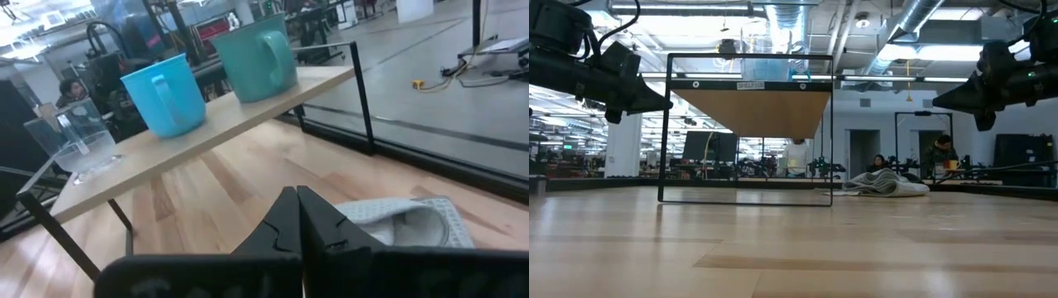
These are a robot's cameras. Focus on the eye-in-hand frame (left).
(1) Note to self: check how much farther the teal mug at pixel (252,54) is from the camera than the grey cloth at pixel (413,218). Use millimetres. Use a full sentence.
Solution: Along the optical axis, the teal mug at pixel (252,54) lies beyond the grey cloth at pixel (413,218) by 82 mm.
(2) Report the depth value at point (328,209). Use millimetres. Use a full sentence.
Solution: The distance between the lens and point (328,209) is 82 mm.
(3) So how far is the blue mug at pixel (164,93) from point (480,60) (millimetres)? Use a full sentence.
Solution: Point (480,60) lies at a distance from the blue mug at pixel (164,93) of about 3396 mm.
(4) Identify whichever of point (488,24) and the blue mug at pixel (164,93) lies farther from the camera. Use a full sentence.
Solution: Seen from the camera, of point (488,24) and the blue mug at pixel (164,93) the further one is point (488,24).
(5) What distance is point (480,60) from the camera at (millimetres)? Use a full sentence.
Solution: The image puts point (480,60) at a depth of 2677 mm.
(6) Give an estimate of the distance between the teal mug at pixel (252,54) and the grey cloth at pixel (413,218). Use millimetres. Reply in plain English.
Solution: Straight-line distance, the teal mug at pixel (252,54) to the grey cloth at pixel (413,218): 261 mm.
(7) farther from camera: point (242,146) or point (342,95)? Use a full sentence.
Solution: Between point (342,95) and point (242,146), the one that lies farther from the camera is point (342,95).
